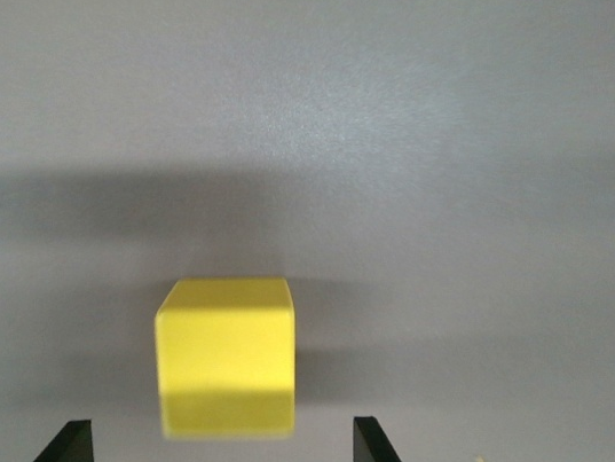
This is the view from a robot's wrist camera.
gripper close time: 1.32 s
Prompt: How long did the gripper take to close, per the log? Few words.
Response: 1.32 s

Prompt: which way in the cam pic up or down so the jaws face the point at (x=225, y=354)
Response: Up

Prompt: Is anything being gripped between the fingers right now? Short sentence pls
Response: No, nothing is held between the fingers.

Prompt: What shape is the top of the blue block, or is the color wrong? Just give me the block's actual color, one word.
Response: Yellow

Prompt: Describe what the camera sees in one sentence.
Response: A yellow block sits on a plain grey surface with soft shadows, and two dark gripper fingertips show at the bottom edge.

